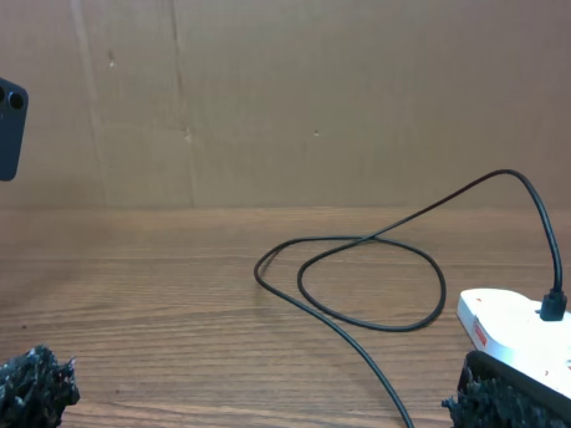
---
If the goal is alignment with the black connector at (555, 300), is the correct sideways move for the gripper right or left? Right.
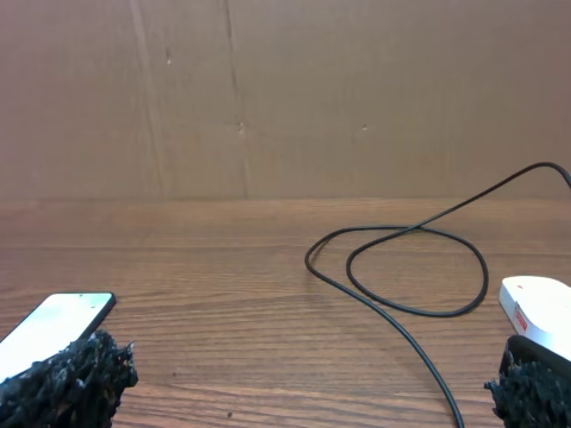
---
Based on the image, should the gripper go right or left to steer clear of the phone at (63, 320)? Right.
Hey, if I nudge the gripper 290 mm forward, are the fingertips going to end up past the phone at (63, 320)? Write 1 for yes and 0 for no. 1
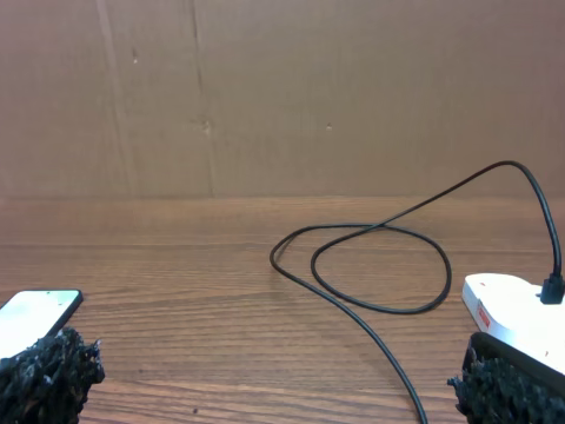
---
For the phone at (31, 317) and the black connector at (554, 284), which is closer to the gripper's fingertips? The black connector.
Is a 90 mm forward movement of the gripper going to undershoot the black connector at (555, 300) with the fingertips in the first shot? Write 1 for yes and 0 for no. 1
